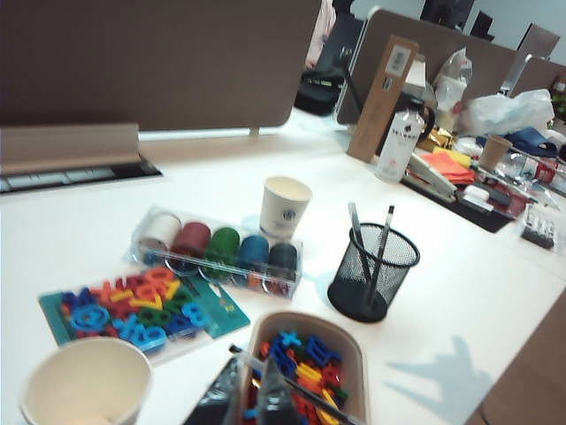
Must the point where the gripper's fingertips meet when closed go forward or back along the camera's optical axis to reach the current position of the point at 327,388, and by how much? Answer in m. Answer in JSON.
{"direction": "forward", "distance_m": 0.282}

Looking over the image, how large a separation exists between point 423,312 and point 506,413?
954 millimetres

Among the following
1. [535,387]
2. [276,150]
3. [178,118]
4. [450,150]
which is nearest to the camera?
[178,118]

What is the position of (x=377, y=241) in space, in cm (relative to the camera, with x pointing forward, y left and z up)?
(53.3, -11.5, -3.7)

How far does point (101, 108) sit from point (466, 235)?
72.0 cm

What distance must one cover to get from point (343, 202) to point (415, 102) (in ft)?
0.946

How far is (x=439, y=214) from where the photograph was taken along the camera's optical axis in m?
0.864

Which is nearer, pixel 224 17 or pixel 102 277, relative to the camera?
pixel 102 277

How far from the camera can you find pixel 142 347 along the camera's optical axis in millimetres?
377

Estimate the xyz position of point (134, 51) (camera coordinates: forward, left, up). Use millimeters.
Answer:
(668, 258, 268)

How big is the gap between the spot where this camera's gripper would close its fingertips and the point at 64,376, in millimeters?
246

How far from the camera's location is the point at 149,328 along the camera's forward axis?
15.54 inches

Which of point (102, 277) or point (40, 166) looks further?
point (40, 166)

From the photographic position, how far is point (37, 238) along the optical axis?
479 millimetres

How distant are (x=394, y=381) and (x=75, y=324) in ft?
1.080

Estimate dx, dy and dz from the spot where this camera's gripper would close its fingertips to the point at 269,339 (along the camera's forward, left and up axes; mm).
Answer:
(312, 12, -90)

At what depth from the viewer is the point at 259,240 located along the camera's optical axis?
53.0cm

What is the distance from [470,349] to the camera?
51.6 cm

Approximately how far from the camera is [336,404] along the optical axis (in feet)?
1.196

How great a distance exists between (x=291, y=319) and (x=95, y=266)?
237mm

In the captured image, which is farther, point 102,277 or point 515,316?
point 515,316

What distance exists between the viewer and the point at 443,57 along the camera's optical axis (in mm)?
1369

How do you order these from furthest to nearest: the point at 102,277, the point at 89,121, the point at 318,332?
the point at 89,121 → the point at 102,277 → the point at 318,332

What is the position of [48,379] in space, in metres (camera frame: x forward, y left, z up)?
(0.264, 0.159, -0.109)

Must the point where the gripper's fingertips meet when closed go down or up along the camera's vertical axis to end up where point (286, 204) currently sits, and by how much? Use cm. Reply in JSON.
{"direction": "up", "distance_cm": 5.1}

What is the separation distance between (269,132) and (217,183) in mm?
361

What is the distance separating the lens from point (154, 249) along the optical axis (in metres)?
0.478
